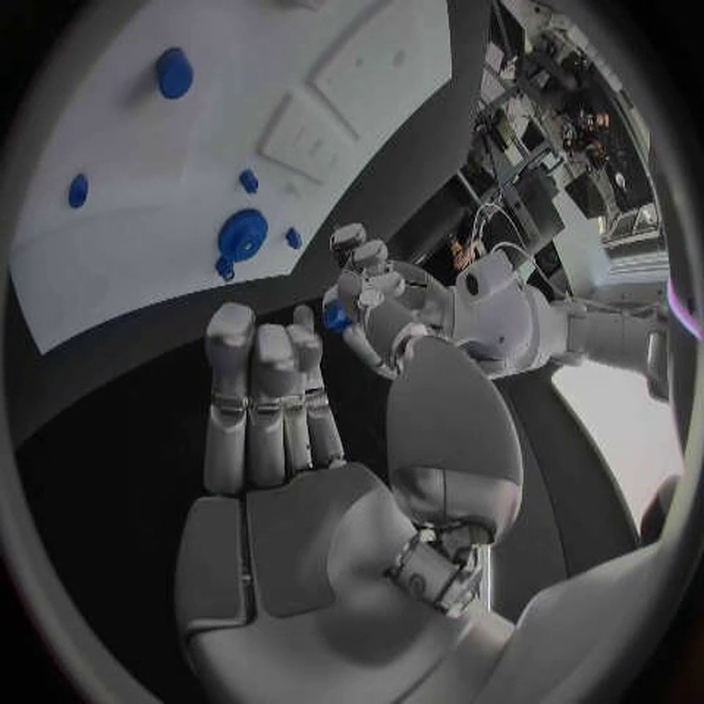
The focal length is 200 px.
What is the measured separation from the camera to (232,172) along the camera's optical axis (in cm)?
12.7

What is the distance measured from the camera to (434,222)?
1.119 meters

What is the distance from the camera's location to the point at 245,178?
0.446ft

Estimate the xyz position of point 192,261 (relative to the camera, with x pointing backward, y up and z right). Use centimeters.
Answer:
(-16.7, 7.7, -16.5)

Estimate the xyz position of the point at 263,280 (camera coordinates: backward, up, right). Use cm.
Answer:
(-32.3, 9.9, -14.5)

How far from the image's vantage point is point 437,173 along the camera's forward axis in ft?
1.358

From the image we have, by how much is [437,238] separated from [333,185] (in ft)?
4.368

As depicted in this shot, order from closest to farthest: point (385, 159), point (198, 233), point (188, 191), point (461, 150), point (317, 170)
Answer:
point (188, 191), point (198, 233), point (317, 170), point (385, 159), point (461, 150)

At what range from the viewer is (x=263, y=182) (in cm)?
16.0

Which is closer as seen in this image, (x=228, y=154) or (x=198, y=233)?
(x=228, y=154)

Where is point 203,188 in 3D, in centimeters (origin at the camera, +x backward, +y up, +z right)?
(-11.8, 10.9, -11.9)

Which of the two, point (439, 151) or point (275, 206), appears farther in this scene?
point (439, 151)

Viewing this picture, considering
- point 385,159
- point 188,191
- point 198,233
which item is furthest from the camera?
point 385,159

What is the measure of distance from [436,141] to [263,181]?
34.7 centimetres

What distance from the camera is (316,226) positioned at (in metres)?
0.294

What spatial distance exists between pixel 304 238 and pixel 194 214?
192mm

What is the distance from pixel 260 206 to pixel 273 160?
0.155 ft

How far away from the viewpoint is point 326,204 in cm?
26.3

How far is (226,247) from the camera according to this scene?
177 millimetres

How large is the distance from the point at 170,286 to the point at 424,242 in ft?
4.779

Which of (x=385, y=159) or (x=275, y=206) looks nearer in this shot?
(x=275, y=206)

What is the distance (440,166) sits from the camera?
386 mm

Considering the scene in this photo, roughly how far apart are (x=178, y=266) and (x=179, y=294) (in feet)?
0.128
